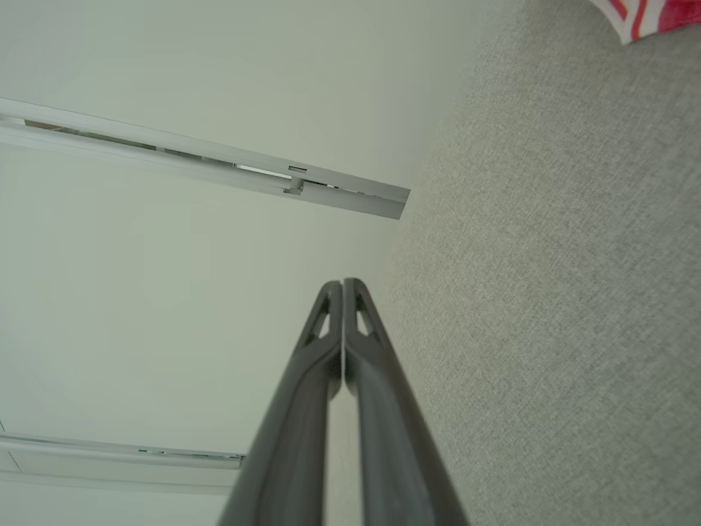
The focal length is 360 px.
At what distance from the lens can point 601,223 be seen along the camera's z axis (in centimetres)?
16.7

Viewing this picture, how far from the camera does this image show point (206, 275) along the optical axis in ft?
2.72

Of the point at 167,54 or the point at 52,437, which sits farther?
the point at 52,437

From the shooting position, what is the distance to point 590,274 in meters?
0.17

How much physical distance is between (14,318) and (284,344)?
69.0cm

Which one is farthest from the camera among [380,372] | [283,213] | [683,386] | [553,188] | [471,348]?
[283,213]

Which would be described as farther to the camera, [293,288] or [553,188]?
[293,288]

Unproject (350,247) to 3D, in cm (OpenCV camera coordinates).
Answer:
(0.1, -3.6, 82.2)

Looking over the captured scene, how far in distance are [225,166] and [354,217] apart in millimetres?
283

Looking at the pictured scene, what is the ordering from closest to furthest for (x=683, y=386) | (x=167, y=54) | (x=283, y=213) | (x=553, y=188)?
(x=683, y=386) → (x=553, y=188) → (x=167, y=54) → (x=283, y=213)

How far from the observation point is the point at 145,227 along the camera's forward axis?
0.75m

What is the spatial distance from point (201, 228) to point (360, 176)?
35.7 cm

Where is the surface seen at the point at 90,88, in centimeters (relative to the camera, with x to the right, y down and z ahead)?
(-45.2, -30.4, 58.8)

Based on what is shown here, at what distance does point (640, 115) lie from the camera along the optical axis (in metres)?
0.16

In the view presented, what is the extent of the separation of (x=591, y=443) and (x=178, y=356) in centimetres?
100.9

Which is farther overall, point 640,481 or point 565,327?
point 565,327

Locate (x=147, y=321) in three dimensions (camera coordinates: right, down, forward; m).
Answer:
(-0.519, 0.151, 0.889)

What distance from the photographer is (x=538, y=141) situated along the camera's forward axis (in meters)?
0.21

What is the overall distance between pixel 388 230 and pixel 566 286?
630 millimetres

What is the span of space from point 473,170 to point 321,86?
1.453 ft

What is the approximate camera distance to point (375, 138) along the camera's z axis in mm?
683

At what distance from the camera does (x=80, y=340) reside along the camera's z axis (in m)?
0.90

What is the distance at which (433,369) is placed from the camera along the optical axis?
0.28m
